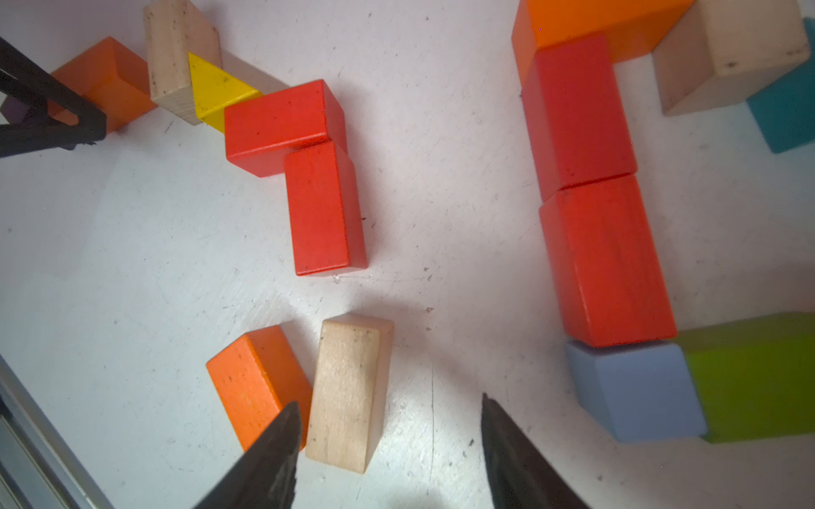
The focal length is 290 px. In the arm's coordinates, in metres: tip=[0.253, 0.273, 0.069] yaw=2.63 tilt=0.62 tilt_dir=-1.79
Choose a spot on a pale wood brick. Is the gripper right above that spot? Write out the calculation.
Pale wood brick: pixel (349, 392)
Spot straight below the gripper: (419, 371)
Error right in the picture ≈ -0.028 m
Error up in the picture ≈ -0.004 m
Picture right, in the arm's axes = (cos(yaw), sin(yaw)) = (cos(2.63), sin(2.63)) = (-0.872, 0.490)
Picture up, in the arm's axes = (-sin(yaw), cos(yaw)) = (-0.490, -0.872)
Move = error right × picture right + error up × picture up = -0.028 × (-0.872, 0.490) + (-0.004) × (-0.490, -0.872) = (0.026, -0.010) m
Goal = tip + move = (0.253, 0.273) + (0.026, -0.010) = (0.279, 0.263) m
Length of the move = √(0.026² + (-0.010)²) = 0.028 m
Lined up (within 0.02 m)? 0.028 ≥ 0.02, so no
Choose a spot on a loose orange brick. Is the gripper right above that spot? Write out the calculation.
Loose orange brick: pixel (257, 388)
Spot straight below the gripper: (419, 371)
Error right in the picture ≈ -0.078 m
Error up in the picture ≈ -0.007 m
Picture right, in the arm's axes = (cos(yaw), sin(yaw)) = (cos(2.63), sin(2.63)) = (-0.872, 0.490)
Picture up, in the arm's axes = (-sin(yaw), cos(yaw)) = (-0.490, -0.872)
Move = error right × picture right + error up × picture up = -0.078 × (-0.872, 0.490) + (-0.007) × (-0.490, -0.872) = (0.071, -0.032) m
Goal = tip + move = (0.253, 0.273) + (0.071, -0.032) = (0.324, 0.241) m
Length of the move = √(0.071² + (-0.032)²) = 0.078 m
Lined up (within 0.02 m)? 0.078 ≥ 0.02, so no
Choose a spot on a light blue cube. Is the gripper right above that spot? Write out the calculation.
Light blue cube: pixel (636, 388)
Spot straight below the gripper: (419, 371)
Error right in the picture ≈ 0.085 m
Error up in the picture ≈ 0.006 m, ignoring height (the point only appears below the landing spot because of the viewpoint)
Picture right, in the arm's axes = (cos(yaw), sin(yaw)) = (cos(2.63), sin(2.63)) = (-0.872, 0.490)
Picture up, in the arm's axes = (-sin(yaw), cos(yaw)) = (-0.490, -0.872)
Move = error right × picture right + error up × picture up = 0.085 × (-0.872, 0.490) + 0.006 × (-0.490, -0.872) = (-0.077, 0.036) m
Goal = tip + move = (0.253, 0.273) + (-0.077, 0.036) = (0.176, 0.309) m
Length of the move = √((-0.077)² + 0.036²) = 0.085 m
Lined up (within 0.02 m)? 0.085 ≥ 0.02, so no
